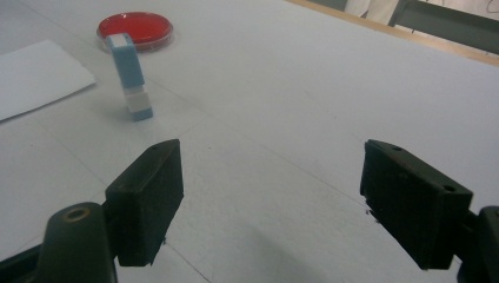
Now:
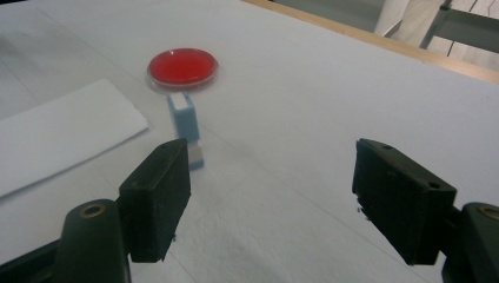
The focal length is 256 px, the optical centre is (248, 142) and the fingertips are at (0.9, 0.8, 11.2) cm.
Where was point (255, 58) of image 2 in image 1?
[213, 24]
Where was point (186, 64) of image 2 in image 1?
[138, 26]
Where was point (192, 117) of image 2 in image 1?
[133, 57]
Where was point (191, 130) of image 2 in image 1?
[133, 73]
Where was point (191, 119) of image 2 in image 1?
[132, 60]
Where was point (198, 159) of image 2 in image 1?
[144, 107]
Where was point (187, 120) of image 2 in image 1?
[127, 60]
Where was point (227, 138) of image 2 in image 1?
[179, 92]
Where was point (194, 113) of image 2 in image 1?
[136, 54]
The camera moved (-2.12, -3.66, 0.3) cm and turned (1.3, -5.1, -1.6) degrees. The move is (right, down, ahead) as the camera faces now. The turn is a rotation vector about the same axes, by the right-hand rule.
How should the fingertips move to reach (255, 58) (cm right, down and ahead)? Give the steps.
In image 1: (213, 24)
Lens distortion: small
Without the rotation = (213, 24) rotated by (-1.3, 5.1, 1.6) degrees = (239, 31)
Disparity in y = 31 - 58 = -27 px
Pixels from centre = 31 - 142 = -111 px
Depth = (focal length * move down - pixels from centre * move ahead) / disparity = (256 * (-3.66) - (-111) * 0.3) / (-27) = (-936.96 - (-33.3)) / (-27) = -903.66 / (-27) = 33.5 cm
Right of the camera = (x - centre x) * depth / focal length = (255 - 248) * 33.5 / 256 = 0.9 cm
Down from the camera = (y - centre y) * depth / focal length = (58 - 142) * 33.5 / 256 = -11.0 cm
From the fingertips = (right, down, depth) - fingertips = (0.9, -11.0, 33.5) - (0.9, 0.8, 11.2) = (0.0, -11.8, 22.3) cm
Between the fingers? no
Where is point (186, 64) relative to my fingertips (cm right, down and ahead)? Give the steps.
In image 1: (138, 26)
Lens distortion: small
Without the rotation = (138, 26) rotated by (-1.3, 5.1, 1.6) degrees = (168, 34)
Disparity in y = 34 - 64 = -30 px
Pixels from centre = 34 - 142 = -108 px
Depth = (focal length * move down - pixels from centre * move ahead) / disparity = (256 * (-3.66) - (-108) * 0.3) / (-30) = (-936.96 - (-32.4)) / (-30) = -904.56 / (-30) = 30.2 cm
Right of the camera = (x - centre x) * depth / focal length = (186 - 248) * 30.2 / 256 = -7.3 cm
Down from the camera = (y - centre y) * depth / focal length = (64 - 142) * 30.2 / 256 = -9.2 cm
From the fingertips = (right, down, depth) - fingertips = (-7.3, -9.2, 30.2) - (0.9, 0.8, 11.2) = (-8.2, -10.0, 19.0) cm
Between the fingers? no
